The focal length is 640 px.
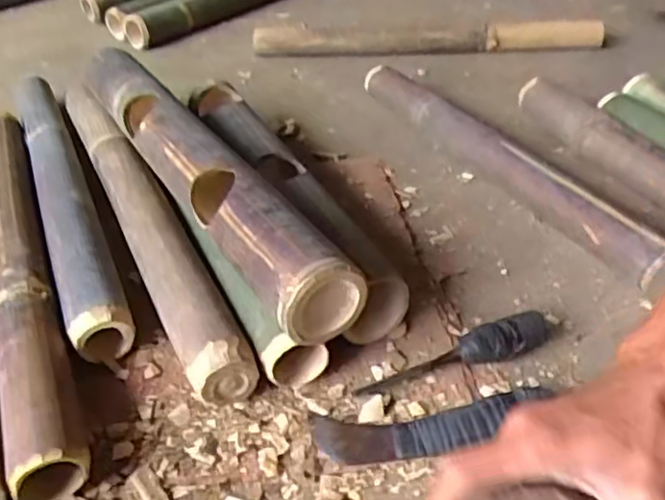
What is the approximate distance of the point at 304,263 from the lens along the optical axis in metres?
0.497

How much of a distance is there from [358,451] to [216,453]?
117 millimetres

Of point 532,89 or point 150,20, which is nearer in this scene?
point 532,89

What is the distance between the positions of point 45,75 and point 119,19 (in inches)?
7.85

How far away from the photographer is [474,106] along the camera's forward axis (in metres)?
0.971

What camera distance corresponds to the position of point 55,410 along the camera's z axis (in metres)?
0.505

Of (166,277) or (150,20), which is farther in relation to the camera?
(150,20)

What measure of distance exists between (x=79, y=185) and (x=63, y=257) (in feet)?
0.507

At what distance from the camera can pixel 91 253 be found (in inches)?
26.18

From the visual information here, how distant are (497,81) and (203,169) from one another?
0.599 meters

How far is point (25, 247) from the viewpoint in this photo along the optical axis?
2.166ft

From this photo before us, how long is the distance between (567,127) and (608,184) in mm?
101

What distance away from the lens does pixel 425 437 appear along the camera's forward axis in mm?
524

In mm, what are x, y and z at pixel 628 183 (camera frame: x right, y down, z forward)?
(358, -81, 780)

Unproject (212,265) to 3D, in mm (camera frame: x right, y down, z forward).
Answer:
(-121, 16, 652)

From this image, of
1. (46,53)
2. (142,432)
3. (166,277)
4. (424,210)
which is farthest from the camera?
(46,53)

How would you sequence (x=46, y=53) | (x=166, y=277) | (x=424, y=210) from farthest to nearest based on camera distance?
(x=46, y=53) > (x=424, y=210) > (x=166, y=277)

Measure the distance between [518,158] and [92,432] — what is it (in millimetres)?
558

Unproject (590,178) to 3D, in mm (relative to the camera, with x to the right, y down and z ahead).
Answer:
(338, -94, 845)

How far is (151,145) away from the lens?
695 mm

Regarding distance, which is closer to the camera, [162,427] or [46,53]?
[162,427]

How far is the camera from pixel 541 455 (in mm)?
300

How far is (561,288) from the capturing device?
0.679 metres
